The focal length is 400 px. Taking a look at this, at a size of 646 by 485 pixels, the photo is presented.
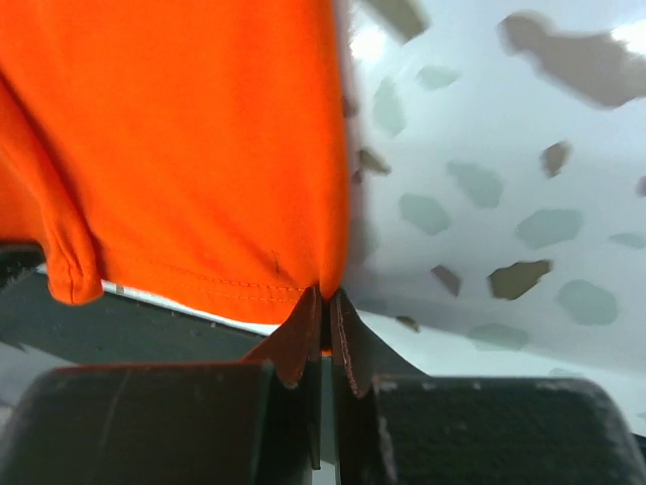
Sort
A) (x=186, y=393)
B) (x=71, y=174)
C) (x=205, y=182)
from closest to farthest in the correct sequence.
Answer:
(x=186, y=393)
(x=205, y=182)
(x=71, y=174)

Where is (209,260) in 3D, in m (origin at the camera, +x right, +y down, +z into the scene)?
(-0.047, 0.004, 0.153)

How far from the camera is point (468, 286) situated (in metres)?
0.123

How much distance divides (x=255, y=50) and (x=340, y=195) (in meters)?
0.044

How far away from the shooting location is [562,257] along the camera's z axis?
105 mm

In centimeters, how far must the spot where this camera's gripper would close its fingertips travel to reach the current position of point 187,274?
6.1

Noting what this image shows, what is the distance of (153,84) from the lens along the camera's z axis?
4.52 inches

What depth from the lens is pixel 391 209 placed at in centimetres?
11.6

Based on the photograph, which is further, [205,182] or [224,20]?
[205,182]

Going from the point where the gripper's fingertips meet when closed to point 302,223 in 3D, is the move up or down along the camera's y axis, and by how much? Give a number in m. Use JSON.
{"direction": "up", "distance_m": 0.026}

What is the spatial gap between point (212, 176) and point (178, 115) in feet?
0.067

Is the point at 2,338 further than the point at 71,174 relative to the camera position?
Yes

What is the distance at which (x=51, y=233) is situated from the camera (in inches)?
6.55

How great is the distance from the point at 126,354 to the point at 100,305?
47mm

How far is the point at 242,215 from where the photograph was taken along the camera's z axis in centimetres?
13.3

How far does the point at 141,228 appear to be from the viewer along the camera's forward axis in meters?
0.155

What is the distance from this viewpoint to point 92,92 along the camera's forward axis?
0.125 meters

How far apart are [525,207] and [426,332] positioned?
0.063 m

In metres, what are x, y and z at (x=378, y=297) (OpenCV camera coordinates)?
(0.017, 0.018, 0.143)

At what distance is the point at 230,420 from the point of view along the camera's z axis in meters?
0.031

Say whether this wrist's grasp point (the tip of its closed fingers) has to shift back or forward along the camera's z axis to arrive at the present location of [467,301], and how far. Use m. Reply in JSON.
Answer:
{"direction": "back", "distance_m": 0.022}

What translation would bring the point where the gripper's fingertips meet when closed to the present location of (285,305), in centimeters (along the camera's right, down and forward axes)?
(-1.6, 0.4, 0.5)

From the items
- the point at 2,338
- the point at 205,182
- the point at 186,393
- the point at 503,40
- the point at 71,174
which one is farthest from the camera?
the point at 2,338

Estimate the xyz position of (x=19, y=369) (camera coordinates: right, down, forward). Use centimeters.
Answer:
(-33.7, 13.0, 42.5)

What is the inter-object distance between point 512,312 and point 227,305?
10.9 centimetres

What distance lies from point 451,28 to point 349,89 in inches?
1.06

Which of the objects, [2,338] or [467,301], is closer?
[467,301]
